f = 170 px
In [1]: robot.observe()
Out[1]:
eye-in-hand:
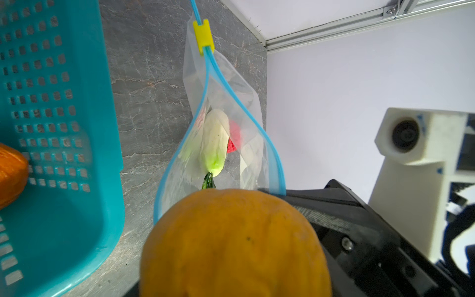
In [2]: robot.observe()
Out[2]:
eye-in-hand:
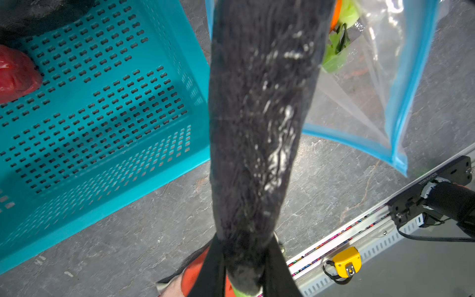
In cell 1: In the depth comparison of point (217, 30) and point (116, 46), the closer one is point (116, 46).
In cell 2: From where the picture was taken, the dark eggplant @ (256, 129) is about 5 centimeters away.
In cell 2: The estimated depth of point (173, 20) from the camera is 14 centimeters.
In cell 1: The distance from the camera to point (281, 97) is 66 centimeters.
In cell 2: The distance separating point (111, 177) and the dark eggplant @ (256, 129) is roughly 24 centimeters.
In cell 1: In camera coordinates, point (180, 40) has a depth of 29 centimeters.
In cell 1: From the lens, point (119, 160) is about 13 centimeters away.
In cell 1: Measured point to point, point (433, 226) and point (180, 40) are 36 centimeters apart.
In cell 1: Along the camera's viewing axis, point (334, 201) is 12 centimeters out.
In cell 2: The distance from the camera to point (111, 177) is 22 centimeters.
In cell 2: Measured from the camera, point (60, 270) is 29 centimeters away.
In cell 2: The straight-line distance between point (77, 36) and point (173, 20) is 17 centimeters.
